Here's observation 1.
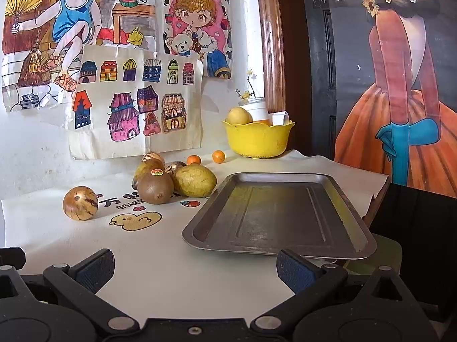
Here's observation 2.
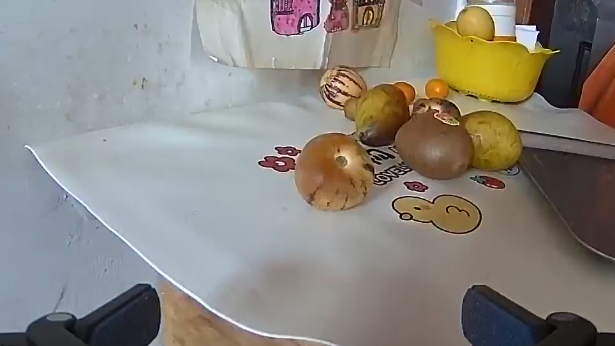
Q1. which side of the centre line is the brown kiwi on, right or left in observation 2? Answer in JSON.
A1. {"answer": "right"}

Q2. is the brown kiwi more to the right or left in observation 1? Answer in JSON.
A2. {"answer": "left"}

